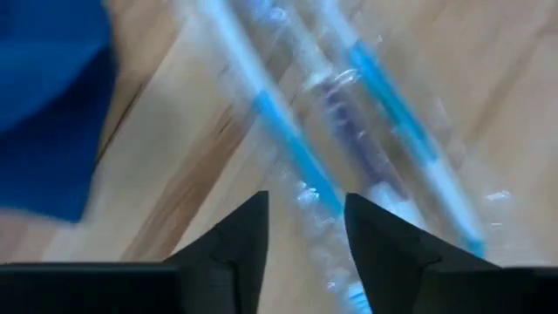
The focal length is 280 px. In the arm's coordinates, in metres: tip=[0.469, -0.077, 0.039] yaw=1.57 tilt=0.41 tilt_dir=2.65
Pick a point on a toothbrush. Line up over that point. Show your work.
Toothbrush: at (419, 143)
Spot straight below the gripper: (297, 203)
Gap right in the picture ≈ 0.056 m
Gap up in the picture ≈ 0.027 m
Picture right, in the arm's axes = (cos(yaw), sin(yaw)) = (cos(1.57), sin(1.57)) = (0.001, 1.000)
Picture up, in the arm's axes = (-sin(yaw), cos(yaw)) = (-1.000, 0.001)
Move = gap right × picture right + gap up × picture up = 0.056 × (0.001, 1.000) + 0.027 × (-1.000, 0.001) = (-0.027, 0.056) m
New position = tip + move = (0.469, -0.077) + (-0.027, 0.056) = (0.442, -0.021) m
Length of the move = √((-0.027)² + 0.056²) = 0.062 m
Lined up to begin with (within 0.02 m)? 0.062 ≥ 0.02, so no
